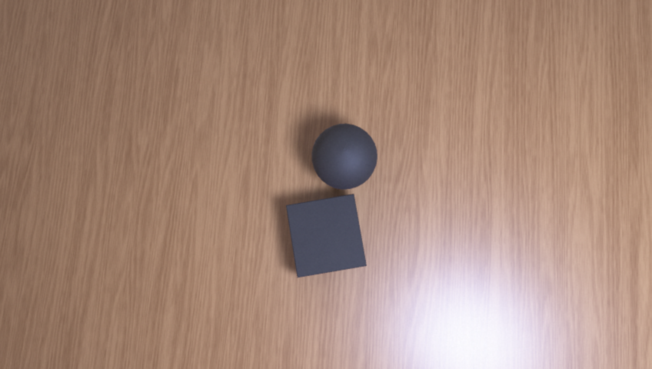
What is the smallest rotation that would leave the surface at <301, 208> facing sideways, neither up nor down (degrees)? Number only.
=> 90
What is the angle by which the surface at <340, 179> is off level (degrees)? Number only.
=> 55
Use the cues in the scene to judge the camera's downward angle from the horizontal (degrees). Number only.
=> 82
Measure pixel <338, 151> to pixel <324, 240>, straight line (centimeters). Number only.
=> 8
